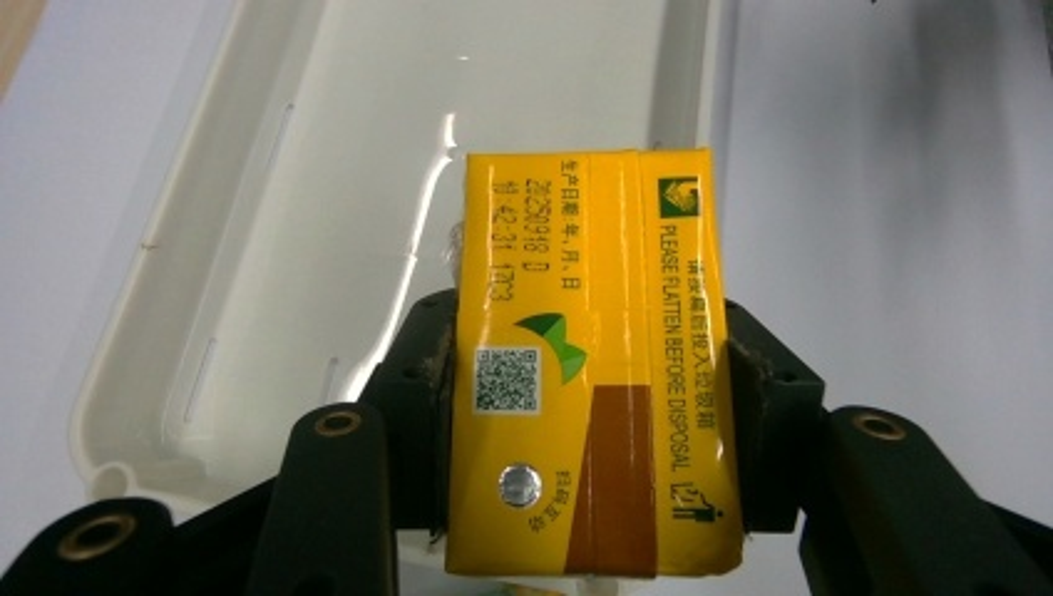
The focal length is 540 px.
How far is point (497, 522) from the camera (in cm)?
7.8
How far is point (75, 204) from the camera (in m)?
0.254
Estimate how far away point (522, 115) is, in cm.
24.9
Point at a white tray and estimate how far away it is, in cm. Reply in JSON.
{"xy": [361, 90], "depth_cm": 25.9}
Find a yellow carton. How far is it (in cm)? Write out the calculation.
Position in the image: (594, 490)
Endpoints: (458, 362), (726, 362)
Span in the image = 726 − 458 = 268 px
True span ≈ 4.2 cm
Depth = focal length × true span / span in the image = 540 × 4.2 / 268 = 8.5 cm
